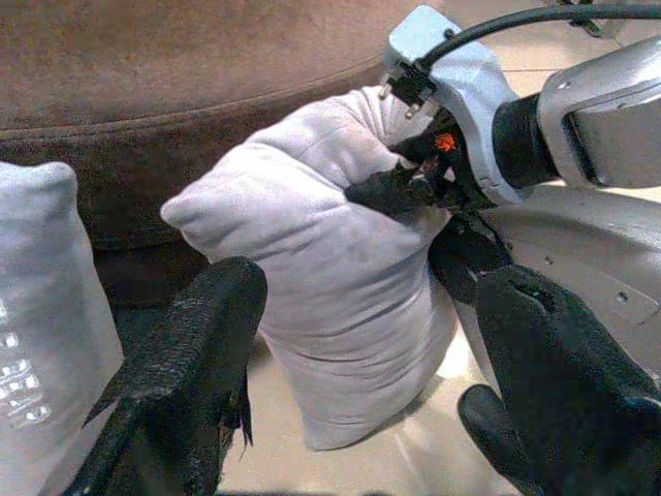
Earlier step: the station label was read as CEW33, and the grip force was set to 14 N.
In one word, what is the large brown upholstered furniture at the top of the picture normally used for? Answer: Sitting
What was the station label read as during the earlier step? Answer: The station label was read as CEW33.
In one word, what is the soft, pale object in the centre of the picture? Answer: Pillow
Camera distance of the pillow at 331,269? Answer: 0.299 metres or so.
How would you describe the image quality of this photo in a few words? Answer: Somewhat grainy, with bright patches.
